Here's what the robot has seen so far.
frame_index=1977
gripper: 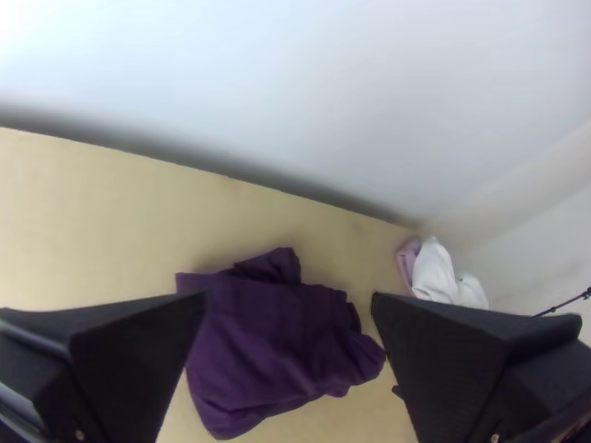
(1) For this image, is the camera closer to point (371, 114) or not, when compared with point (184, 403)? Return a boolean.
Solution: false
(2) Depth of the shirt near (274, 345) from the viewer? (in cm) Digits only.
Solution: 29.2
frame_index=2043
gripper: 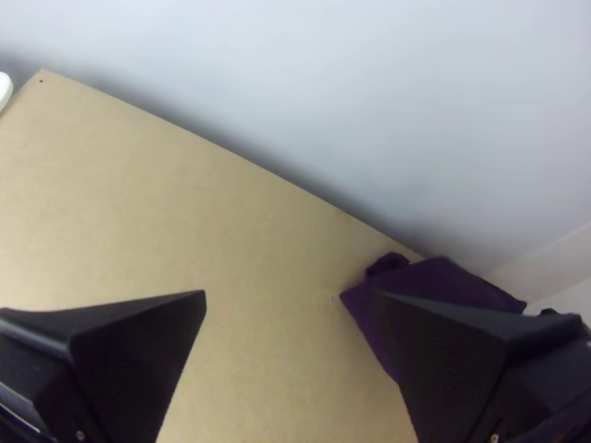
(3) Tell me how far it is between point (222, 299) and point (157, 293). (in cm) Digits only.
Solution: 7.8
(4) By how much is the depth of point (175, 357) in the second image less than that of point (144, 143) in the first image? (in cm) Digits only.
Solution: 39.0
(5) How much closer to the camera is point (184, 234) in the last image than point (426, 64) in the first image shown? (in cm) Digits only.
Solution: 8.9
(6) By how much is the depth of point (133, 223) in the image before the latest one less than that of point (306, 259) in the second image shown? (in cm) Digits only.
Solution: 11.5
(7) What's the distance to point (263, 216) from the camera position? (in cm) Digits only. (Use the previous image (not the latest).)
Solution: 45.2
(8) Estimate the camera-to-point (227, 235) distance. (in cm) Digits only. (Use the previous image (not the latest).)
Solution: 39.3
